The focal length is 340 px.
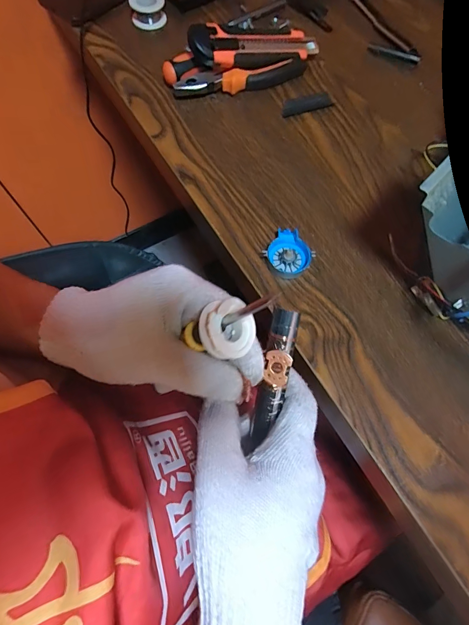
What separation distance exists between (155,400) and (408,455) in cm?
21.4

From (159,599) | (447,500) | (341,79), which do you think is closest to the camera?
(159,599)

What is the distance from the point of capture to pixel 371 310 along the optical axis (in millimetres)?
306

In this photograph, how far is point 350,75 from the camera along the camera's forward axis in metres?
0.42

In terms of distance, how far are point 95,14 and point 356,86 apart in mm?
350

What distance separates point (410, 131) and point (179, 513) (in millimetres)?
436

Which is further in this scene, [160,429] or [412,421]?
[160,429]

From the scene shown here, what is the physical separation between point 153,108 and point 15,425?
0.35 metres

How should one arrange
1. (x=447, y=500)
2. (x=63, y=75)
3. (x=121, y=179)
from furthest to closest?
1. (x=121, y=179)
2. (x=63, y=75)
3. (x=447, y=500)

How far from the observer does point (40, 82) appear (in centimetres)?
60.4

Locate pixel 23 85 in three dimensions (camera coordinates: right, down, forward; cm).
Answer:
(-37.5, -40.4, 60.7)

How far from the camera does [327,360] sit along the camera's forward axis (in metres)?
0.29

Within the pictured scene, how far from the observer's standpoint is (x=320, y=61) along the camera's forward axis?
1.335ft

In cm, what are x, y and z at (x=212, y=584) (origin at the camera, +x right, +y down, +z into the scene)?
(-1.1, 14.2, 17.9)

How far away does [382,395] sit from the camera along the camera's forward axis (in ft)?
0.91

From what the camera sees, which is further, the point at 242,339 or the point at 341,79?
the point at 341,79

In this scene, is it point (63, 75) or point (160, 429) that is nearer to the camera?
point (160, 429)

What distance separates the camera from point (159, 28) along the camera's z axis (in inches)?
16.99

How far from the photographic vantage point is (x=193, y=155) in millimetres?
365

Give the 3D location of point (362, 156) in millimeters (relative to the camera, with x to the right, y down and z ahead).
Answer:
(137, -167, 367)

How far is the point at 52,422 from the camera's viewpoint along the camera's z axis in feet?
0.67

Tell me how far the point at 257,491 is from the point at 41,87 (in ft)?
2.46

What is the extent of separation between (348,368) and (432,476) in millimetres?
97
